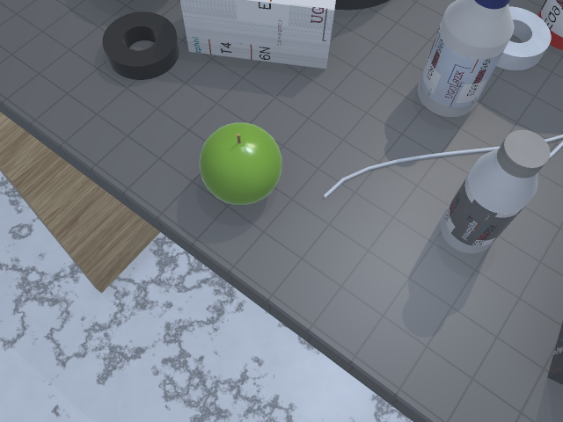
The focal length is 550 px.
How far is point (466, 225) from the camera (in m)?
0.429
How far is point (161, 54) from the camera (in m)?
0.529
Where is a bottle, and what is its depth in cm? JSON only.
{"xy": [494, 192], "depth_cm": 38.4}
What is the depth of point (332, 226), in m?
0.470
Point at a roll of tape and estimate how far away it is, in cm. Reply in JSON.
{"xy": [139, 32], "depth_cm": 55.1}
